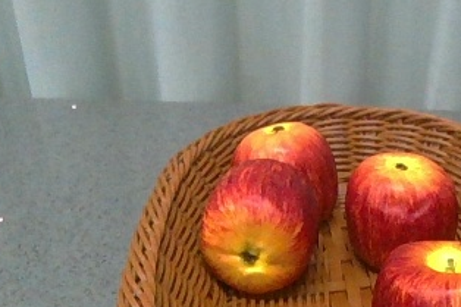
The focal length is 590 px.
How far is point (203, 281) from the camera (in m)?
0.323
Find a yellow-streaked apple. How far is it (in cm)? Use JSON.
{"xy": [259, 234], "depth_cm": 30.8}
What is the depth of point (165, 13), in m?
0.631
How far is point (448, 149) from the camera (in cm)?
43.1
